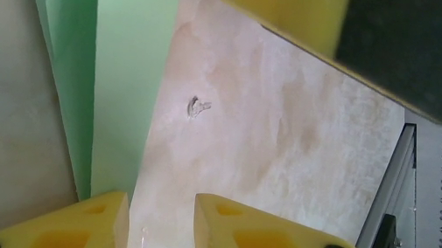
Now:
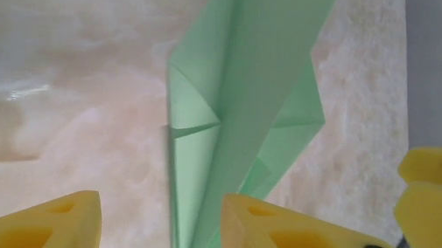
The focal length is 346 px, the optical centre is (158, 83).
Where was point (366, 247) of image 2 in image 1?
on the gripper
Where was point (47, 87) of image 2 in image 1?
out of view
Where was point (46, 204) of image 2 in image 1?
on the gripper
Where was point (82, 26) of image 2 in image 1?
out of view
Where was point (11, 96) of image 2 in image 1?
out of view
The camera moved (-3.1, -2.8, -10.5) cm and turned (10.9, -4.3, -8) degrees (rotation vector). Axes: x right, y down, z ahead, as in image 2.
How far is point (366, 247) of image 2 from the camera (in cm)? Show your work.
Same point in image 1: it moves with the camera, so can't triangulate
Estimated depth ~ 6.2 cm
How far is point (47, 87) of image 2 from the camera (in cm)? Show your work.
Same point in image 1: out of view, so can't triangulate
Estimated depth ~ 14.0 cm
